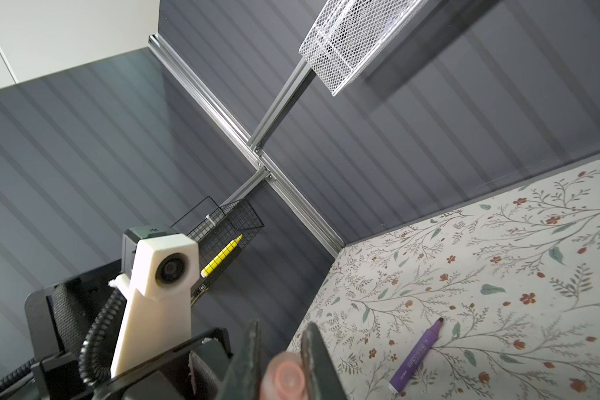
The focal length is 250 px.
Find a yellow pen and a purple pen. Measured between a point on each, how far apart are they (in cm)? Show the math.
Yellow pen: pixel (230, 248), depth ~ 56.5 cm
Purple pen: pixel (397, 383), depth ~ 34.5 cm
Gap across the image ~ 31.0 cm
Depth gap = 56.5 - 34.5 = 22.0 cm
Total distance = sqrt(gap across the image**2 + depth gap**2) = sqrt(31.0**2 + 22.0**2) = 38.0 cm
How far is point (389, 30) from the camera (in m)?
0.37
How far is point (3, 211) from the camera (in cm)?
52.5
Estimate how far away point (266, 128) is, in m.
0.78
